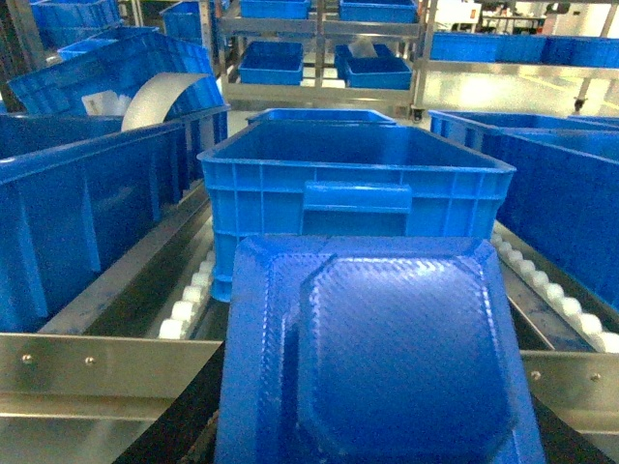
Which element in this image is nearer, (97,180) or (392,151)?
(97,180)

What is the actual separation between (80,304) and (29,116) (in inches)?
21.16

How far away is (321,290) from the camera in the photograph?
64 millimetres

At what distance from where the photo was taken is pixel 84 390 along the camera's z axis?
14.19 inches

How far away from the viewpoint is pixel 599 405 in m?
0.376

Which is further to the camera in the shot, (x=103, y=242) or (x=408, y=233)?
(x=103, y=242)

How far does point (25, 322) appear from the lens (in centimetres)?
36.2

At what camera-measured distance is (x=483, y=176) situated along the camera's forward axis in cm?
37.6

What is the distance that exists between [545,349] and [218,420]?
38.7 cm

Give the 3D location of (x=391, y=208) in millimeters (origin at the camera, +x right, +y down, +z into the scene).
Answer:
(69, -32, 375)

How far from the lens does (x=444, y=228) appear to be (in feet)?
1.313

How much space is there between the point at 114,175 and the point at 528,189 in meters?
0.621

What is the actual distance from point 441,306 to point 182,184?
79.0 cm

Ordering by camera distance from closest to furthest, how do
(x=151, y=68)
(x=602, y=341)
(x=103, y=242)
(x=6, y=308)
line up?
(x=6, y=308) < (x=602, y=341) < (x=103, y=242) < (x=151, y=68)

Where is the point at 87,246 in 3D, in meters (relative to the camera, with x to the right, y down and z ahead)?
(-0.268, 0.006, 0.451)

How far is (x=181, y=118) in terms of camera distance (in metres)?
0.768

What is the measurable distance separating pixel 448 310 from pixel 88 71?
0.897 m

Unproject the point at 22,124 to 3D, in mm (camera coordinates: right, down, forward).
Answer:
(-546, -217, 718)

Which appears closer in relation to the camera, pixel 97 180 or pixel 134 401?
pixel 134 401

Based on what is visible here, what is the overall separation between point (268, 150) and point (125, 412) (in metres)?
0.538

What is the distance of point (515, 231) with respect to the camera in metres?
0.676

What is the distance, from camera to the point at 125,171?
0.529m

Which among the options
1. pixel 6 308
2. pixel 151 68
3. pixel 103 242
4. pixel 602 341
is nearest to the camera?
pixel 6 308
